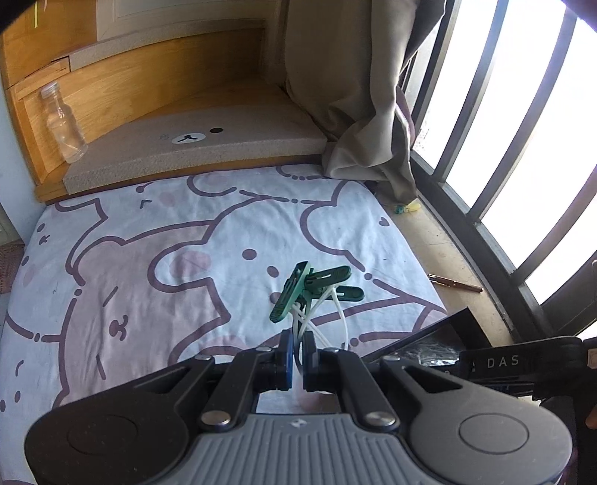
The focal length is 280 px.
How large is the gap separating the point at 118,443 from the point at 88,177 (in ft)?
1.769

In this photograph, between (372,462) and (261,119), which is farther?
(261,119)

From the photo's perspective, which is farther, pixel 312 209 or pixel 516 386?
pixel 312 209

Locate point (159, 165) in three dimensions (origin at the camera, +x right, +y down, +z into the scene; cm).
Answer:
(-25.2, -19.6, 43.8)

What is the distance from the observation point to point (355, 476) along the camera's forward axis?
0.137 ft

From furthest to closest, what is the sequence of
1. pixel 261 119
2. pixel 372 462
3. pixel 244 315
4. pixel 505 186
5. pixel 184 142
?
pixel 261 119
pixel 184 142
pixel 505 186
pixel 244 315
pixel 372 462

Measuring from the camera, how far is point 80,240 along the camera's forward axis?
36.1cm

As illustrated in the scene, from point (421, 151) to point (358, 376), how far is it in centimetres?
64.7

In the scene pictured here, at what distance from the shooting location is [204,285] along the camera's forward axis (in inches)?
13.52

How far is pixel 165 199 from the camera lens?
0.441m

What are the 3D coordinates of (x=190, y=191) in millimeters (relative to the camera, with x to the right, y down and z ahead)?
(-193, -146, 458)

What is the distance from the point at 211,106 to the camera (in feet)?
1.881

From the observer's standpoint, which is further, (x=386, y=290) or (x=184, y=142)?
(x=184, y=142)

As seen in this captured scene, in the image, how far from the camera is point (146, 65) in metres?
0.442

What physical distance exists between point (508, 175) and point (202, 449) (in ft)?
1.707

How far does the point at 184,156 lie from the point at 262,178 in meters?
0.153

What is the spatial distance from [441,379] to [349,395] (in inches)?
1.18

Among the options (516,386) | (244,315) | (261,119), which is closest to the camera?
(516,386)

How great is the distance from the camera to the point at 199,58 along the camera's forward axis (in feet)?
1.847

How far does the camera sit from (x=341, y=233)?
0.443 meters

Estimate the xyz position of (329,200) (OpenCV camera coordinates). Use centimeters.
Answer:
(5.8, -13.2, 49.4)

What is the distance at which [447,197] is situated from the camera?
0.484 m

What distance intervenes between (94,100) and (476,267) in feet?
2.976
